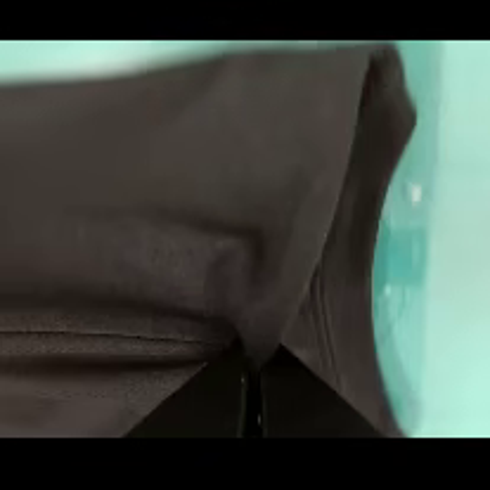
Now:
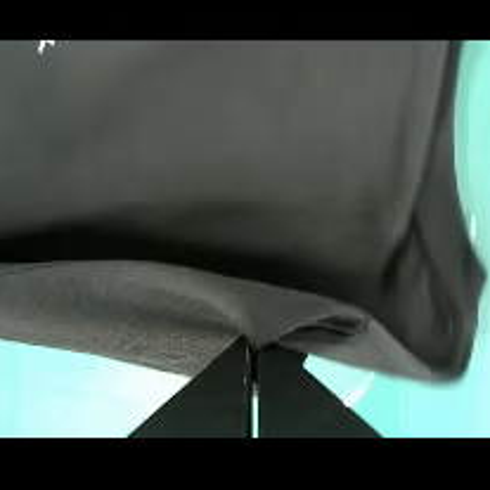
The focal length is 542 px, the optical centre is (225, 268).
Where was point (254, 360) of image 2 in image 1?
on the gripper
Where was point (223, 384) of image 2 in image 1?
on the gripper
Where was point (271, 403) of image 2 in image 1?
on the gripper
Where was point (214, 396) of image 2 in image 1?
on the gripper
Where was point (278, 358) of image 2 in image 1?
on the gripper
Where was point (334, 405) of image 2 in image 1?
on the gripper
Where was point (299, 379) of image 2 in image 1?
on the gripper
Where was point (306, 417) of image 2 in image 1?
on the gripper
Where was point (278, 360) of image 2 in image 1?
on the gripper
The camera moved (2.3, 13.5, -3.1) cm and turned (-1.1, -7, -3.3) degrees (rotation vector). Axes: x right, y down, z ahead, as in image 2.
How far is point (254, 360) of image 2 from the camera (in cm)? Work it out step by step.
In image 1: it moves with the camera, so can't triangulate
Depth ≈ 14.4 cm
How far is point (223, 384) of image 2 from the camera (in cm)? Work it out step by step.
In image 1: it moves with the camera, so can't triangulate
Depth ≈ 12.6 cm
